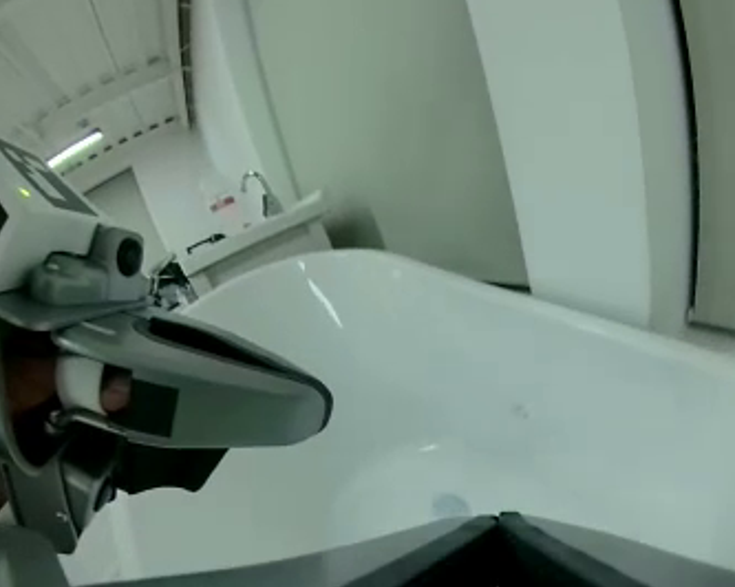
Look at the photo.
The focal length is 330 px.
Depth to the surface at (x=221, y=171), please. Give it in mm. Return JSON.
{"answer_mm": 2722}
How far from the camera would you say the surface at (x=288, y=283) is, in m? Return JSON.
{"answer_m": 0.89}
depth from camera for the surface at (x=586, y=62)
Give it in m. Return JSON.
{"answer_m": 0.28}
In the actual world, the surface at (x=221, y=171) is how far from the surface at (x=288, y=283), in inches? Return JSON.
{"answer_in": 89}
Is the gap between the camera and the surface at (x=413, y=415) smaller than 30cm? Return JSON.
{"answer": false}
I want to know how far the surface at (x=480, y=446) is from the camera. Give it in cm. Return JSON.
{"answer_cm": 66}
